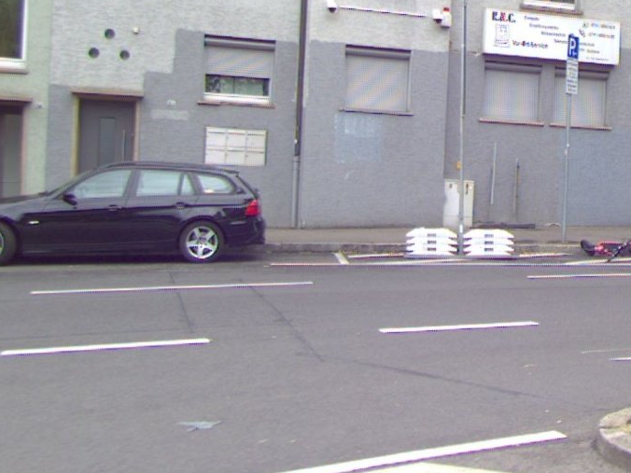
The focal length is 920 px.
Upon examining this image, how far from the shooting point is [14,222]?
13654 mm

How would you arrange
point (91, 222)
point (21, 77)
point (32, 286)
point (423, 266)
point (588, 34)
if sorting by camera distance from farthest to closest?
point (588, 34), point (21, 77), point (91, 222), point (423, 266), point (32, 286)

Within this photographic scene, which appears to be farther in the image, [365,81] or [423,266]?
[365,81]

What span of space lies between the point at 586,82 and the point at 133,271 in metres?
11.6

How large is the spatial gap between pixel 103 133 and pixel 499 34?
8093 mm

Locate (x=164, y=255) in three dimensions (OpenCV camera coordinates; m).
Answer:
(-2.17, 0.25, 14.37)

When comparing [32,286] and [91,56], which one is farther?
[91,56]

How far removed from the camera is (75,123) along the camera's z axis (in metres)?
18.0

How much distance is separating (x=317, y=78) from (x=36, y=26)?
506 cm

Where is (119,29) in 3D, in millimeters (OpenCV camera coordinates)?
(-3559, -3704, 17696)

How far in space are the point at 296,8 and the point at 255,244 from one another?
16.3 ft

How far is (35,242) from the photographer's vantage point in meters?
13.7

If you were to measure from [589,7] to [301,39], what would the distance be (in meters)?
6.46

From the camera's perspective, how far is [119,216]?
13.8m

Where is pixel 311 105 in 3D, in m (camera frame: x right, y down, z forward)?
(-0.05, -2.43, 17.98)

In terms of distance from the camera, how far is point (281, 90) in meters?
18.3

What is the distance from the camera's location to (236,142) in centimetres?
1827

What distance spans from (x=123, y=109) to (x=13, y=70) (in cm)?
196

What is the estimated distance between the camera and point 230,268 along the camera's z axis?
40.2ft

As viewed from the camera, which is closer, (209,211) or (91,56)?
(209,211)

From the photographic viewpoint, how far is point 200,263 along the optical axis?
524 inches

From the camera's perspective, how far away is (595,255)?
14.2 metres

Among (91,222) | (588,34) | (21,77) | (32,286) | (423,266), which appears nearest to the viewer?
(32,286)
